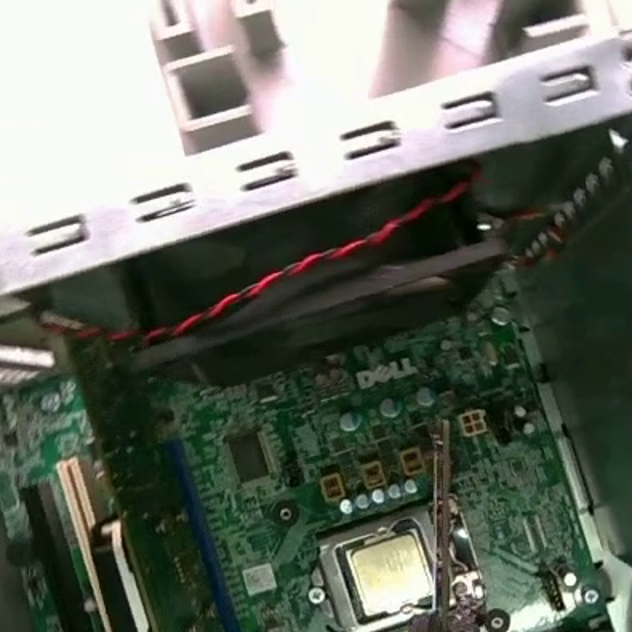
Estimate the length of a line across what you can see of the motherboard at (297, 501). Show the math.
True size ≈ 24.9 cm
Edge pixels: (22, 572), (560, 435)
Apparent size = √((560 − 22)² + (572 − 435)²) = 555 px
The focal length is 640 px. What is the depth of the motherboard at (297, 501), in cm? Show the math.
Distance = focal length × true size ÷ apparent size = 640 × 24.9 ÷ 555 = 28.7 cm
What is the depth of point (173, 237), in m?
0.128
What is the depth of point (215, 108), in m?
0.283
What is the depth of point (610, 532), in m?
0.276
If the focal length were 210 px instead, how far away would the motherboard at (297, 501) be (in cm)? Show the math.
Distance = focal length × true size ÷ apparent size = 210 × 24.9 ÷ 555 = 9.4 cm
